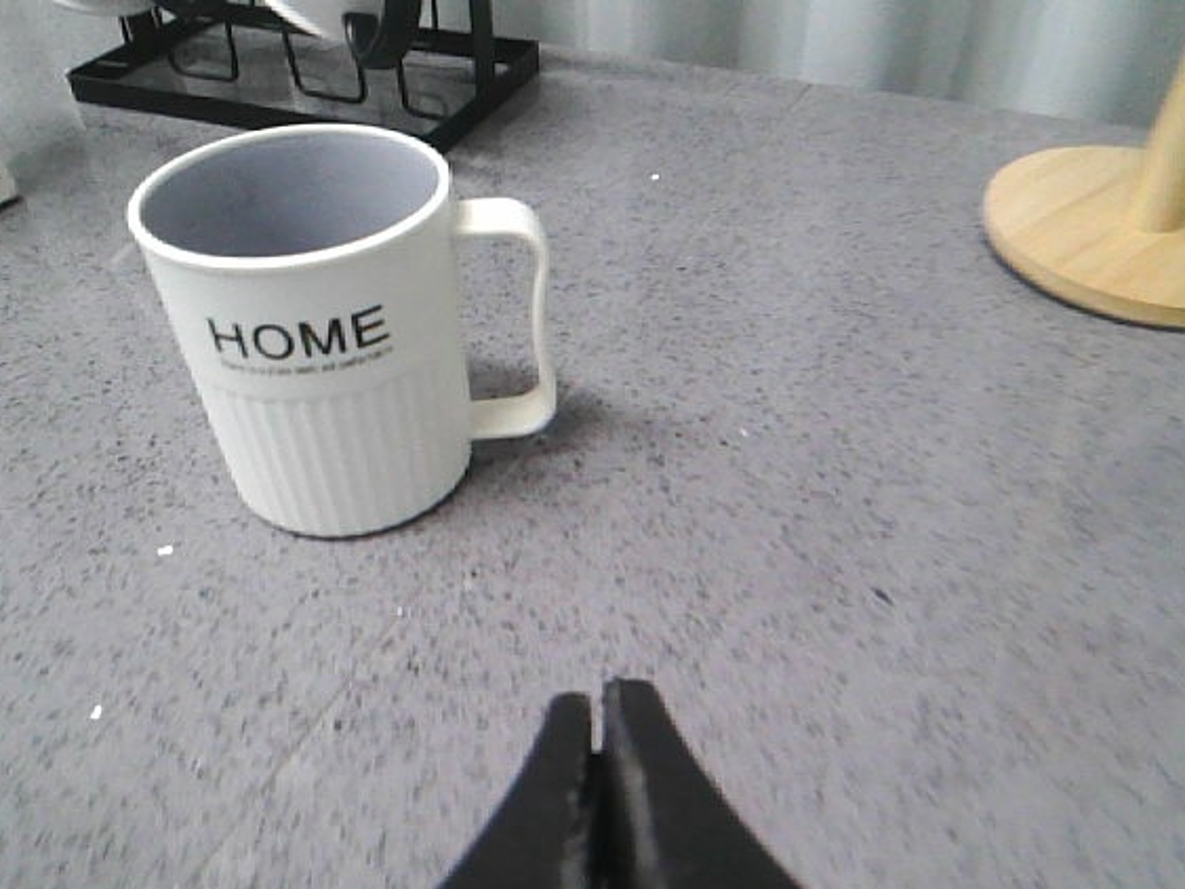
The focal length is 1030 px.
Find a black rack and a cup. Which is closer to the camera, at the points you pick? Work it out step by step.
Black rack: pixel (228, 64), depth ≈ 60.2 cm
Cup: pixel (318, 258), depth ≈ 23.9 cm
Depths: 23.9 < 60.2
Closer: cup
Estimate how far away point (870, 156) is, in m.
0.493
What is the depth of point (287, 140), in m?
0.292
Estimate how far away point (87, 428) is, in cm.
35.3
